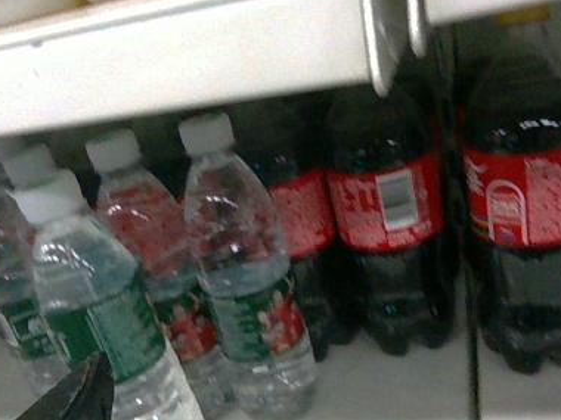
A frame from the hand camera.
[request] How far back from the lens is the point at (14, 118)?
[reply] I'd say 0.212 m.
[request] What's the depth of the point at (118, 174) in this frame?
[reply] The camera is 0.382 m from the point at (118, 174).
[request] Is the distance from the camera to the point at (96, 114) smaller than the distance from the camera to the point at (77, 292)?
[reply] Yep.
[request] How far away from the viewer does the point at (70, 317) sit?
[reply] Somewhere near 0.313 m.
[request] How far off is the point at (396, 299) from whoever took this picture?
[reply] 0.432 m.
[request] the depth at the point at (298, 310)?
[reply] Depth: 0.410 m.
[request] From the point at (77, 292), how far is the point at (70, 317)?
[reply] The distance is about 0.014 m.
